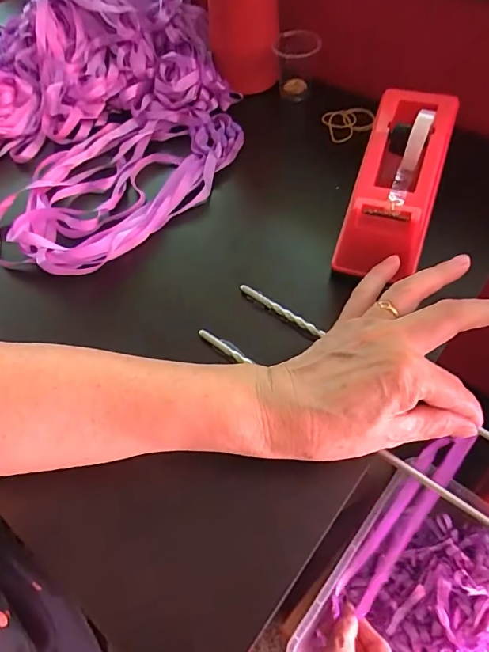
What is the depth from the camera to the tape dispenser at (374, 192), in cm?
34.7
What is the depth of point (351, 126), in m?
0.44
